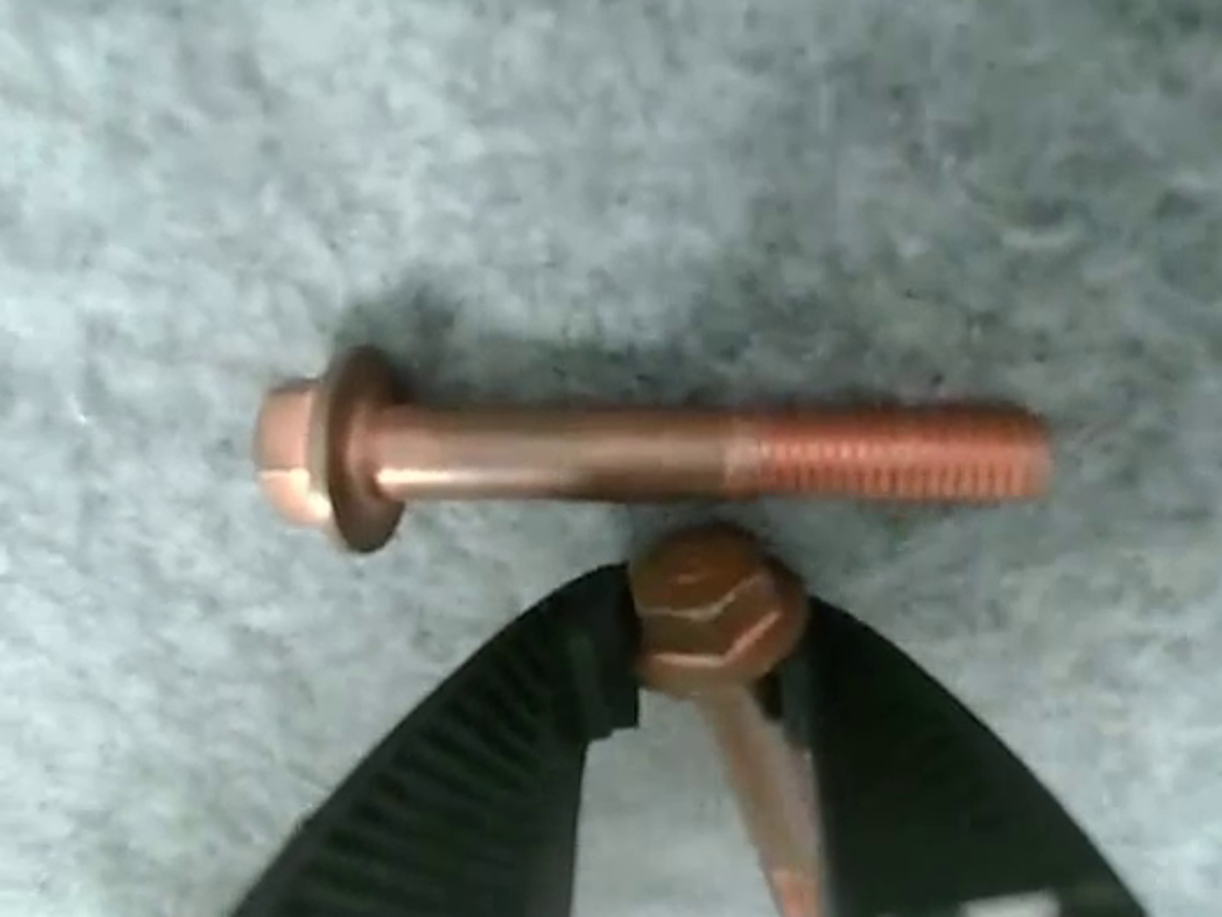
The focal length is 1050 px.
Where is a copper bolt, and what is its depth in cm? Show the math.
Location: (343, 451)
Opposite edges: (257, 449), (1048, 449)
Apparent span = 1048 - 257 = 791 px
Physical span ≈ 7.5 cm
Distance from the camera = focal length × physical span / apparent span = 1050 × 7.5 / 791 = 10.0 cm
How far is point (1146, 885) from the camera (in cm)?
14.5
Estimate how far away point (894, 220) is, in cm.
9.3
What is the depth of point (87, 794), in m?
0.173
